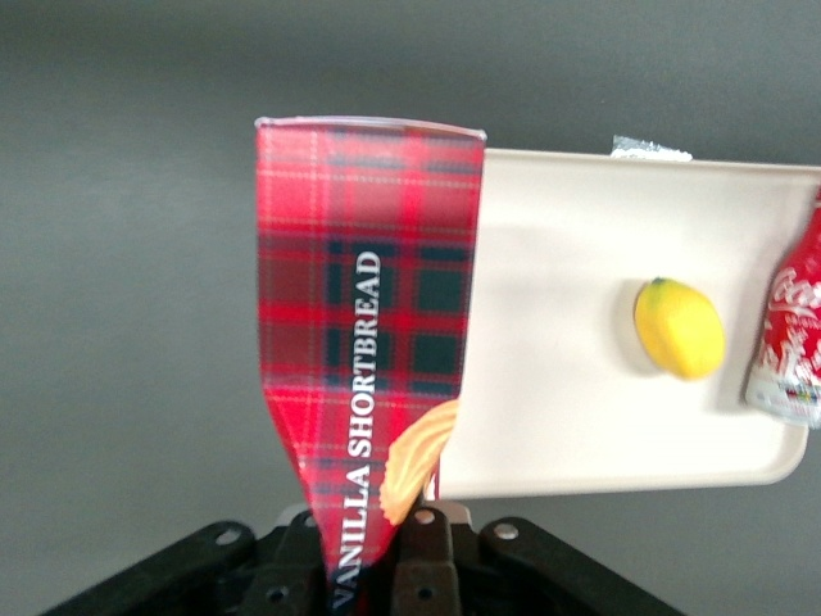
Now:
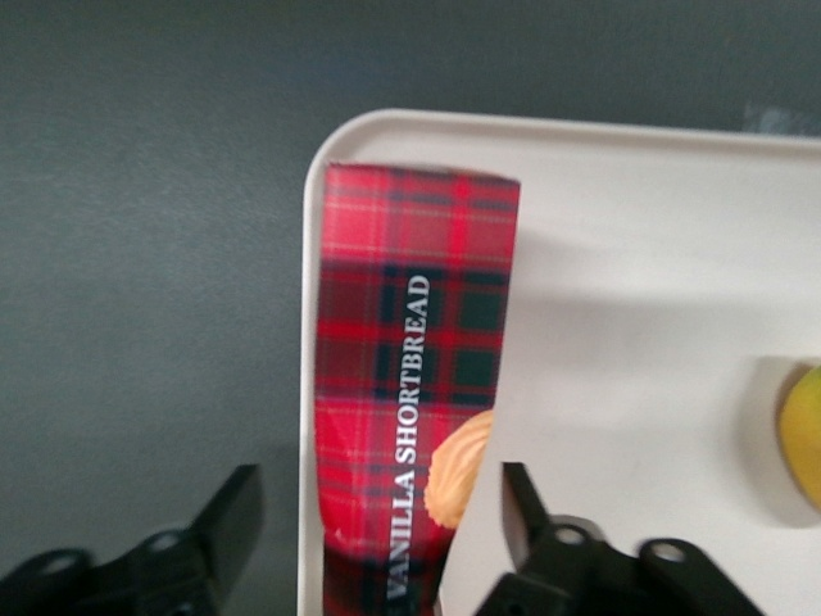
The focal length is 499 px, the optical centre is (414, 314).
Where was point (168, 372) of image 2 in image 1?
hidden
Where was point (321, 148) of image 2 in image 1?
hidden
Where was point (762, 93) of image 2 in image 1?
[622, 128]
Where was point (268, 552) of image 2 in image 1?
hidden
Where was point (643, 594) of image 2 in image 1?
on the gripper
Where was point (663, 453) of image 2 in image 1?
[570, 336]
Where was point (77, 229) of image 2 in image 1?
[236, 211]
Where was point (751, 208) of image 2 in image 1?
[617, 194]
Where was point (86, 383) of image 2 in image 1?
[241, 300]
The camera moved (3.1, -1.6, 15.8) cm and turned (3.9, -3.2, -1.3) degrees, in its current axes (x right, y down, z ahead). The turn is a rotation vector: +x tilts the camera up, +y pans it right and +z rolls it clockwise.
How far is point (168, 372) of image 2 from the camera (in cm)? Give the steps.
Same point in image 1: hidden, so can't triangulate
Estimated depth ≈ 20.4 cm
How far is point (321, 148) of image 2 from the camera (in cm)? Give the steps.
Same point in image 1: hidden, so can't triangulate
Estimated depth ≈ 19.5 cm
